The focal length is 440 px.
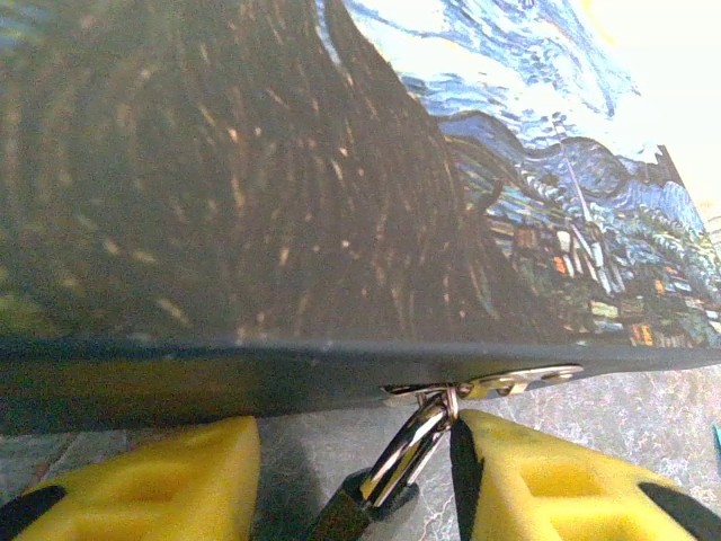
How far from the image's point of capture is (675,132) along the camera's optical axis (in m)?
0.443

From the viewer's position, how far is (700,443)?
0.784 ft

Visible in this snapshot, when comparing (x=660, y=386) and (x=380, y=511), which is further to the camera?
(x=660, y=386)

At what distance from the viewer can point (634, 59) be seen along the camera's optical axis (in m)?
0.359

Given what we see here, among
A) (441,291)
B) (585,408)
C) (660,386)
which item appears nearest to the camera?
(441,291)

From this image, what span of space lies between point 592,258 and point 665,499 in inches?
1.64

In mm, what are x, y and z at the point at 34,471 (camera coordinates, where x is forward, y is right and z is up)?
(78, -57, -36)

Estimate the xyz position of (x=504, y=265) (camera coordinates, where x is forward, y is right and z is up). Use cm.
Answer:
(6.8, 2.3, 0.1)

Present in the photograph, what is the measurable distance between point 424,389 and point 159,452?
4.8 cm

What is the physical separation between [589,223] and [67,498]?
0.101 metres

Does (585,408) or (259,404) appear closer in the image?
(259,404)

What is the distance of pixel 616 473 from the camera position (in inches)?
2.53

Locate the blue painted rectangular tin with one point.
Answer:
[338, 169]

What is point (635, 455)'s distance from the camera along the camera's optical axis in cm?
19.6

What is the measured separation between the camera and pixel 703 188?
520mm

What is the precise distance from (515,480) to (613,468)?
16 mm

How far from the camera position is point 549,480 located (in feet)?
0.233

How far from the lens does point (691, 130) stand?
0.445m
